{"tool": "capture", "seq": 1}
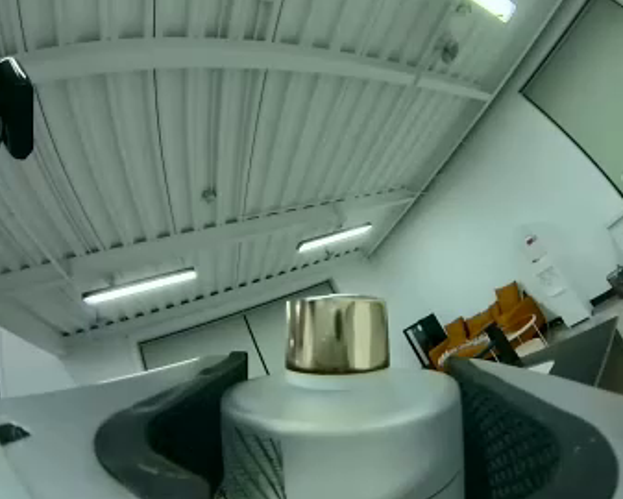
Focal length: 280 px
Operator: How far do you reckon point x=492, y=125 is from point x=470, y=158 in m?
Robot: 0.57
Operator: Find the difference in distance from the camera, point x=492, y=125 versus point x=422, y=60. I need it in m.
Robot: 0.96
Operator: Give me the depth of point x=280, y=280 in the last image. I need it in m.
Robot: 5.24
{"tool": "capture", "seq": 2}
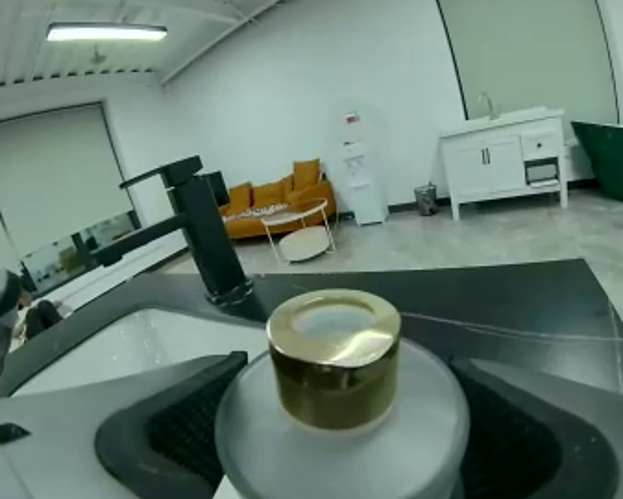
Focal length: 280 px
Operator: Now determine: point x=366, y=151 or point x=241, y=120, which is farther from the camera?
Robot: point x=241, y=120
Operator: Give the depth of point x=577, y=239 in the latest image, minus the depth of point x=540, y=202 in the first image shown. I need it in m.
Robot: -1.38
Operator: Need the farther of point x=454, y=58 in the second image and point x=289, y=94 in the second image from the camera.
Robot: point x=289, y=94 in the second image
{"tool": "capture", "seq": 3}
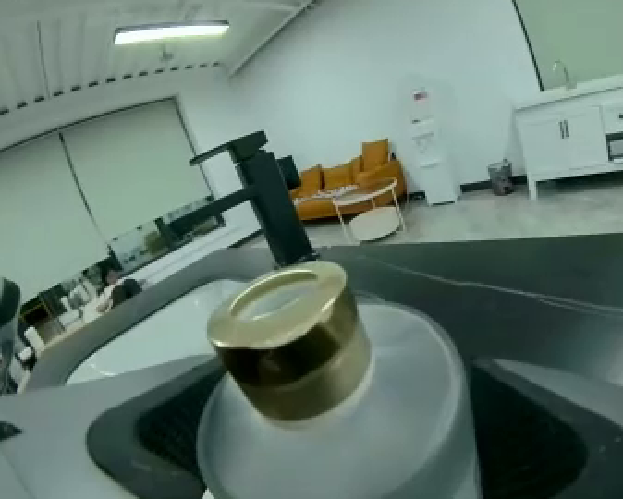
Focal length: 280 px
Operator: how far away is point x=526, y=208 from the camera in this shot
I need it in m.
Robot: 1.83
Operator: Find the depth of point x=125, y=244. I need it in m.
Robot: 3.71
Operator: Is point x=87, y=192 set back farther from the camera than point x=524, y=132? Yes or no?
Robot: Yes.
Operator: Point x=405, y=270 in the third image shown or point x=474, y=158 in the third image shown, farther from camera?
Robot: point x=474, y=158 in the third image shown
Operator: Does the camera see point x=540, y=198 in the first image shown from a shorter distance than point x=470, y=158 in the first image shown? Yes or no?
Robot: Yes.
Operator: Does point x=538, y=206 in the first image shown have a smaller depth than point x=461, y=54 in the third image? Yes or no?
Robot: No.
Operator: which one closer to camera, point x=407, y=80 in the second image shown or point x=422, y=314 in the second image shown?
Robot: point x=422, y=314 in the second image shown
